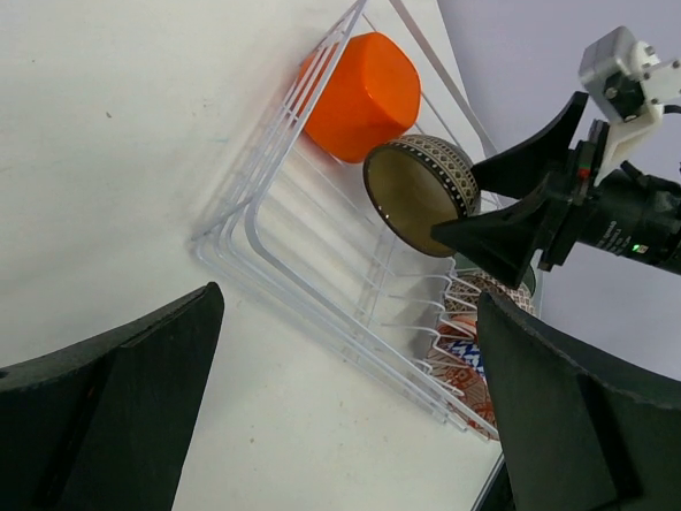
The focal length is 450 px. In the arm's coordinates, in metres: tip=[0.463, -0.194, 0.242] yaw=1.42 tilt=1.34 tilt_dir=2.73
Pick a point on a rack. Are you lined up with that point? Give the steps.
Rack: at (285, 111)
Going straight down, the gripper lands at: (105, 345)
Offset right in the picture ≈ 0.114 m
Offset up in the picture ≈ 0.236 m
Picture right, in the arm's axes = (cos(yaw), sin(yaw)) = (cos(1.42), sin(1.42)) = (0.150, 0.989)
Picture up, in the arm's axes = (-sin(yaw), cos(yaw)) = (-0.989, 0.150)
Move = offset right · picture right + offset up · picture up = 0.114 · (0.150, 0.989) + 0.236 · (-0.989, 0.150) = (-0.216, 0.148) m
New position = tip + move = (0.463, -0.194) + (-0.216, 0.148) = (0.247, -0.046) m
Length of the move = √((-0.216)² + 0.148²) = 0.262 m
Lined up (within 0.02 m)? 0.262 ≥ 0.02, so no
